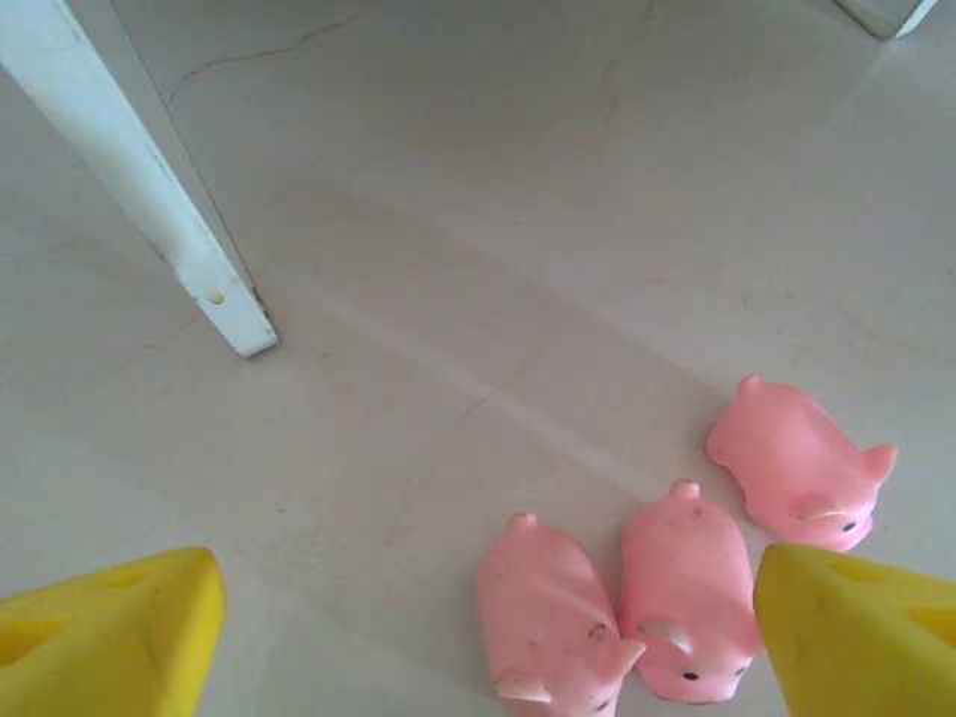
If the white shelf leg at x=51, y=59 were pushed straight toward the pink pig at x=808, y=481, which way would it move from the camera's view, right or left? Right.
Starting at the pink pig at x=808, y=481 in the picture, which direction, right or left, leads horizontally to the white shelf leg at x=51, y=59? Left.
